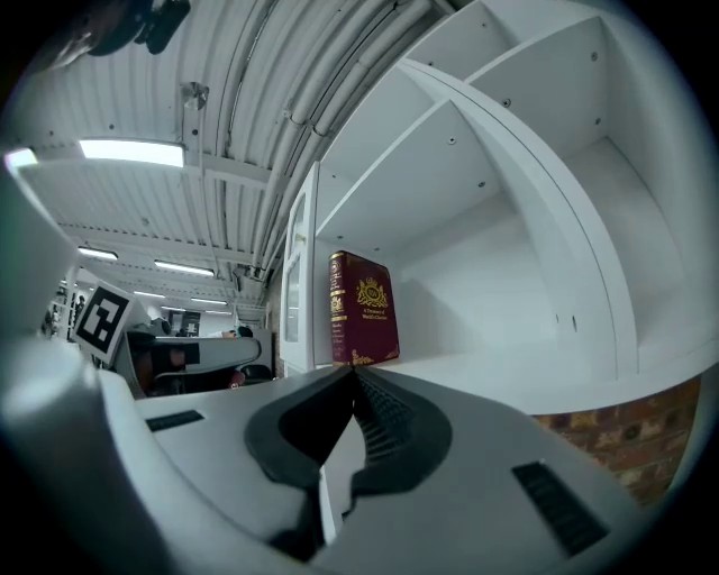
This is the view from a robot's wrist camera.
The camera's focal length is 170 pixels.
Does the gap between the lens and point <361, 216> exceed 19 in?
No.

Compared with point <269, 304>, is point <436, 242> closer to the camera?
Yes.

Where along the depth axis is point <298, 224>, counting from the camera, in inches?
Approximately 23.4 in.

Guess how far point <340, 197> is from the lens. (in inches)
Approximately 20.7 in.

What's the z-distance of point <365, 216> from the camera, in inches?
Approximately 13.9 in.

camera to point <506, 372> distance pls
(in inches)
Approximately 9.4 in.

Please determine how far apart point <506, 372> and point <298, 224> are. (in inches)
Approximately 28.7 in.

